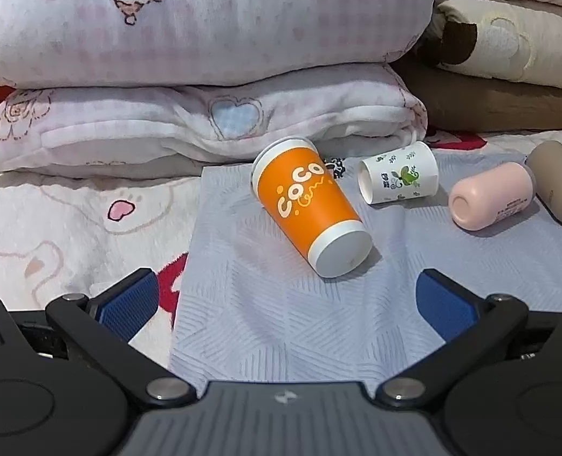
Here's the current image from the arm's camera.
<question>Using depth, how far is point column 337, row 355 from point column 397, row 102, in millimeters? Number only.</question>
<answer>355</answer>
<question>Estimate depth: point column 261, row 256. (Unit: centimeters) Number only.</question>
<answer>39.7</answer>
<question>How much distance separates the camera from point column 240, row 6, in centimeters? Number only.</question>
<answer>40.8</answer>
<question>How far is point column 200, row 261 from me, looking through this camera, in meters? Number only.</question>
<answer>0.397</answer>
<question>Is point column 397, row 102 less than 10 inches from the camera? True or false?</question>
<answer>false</answer>
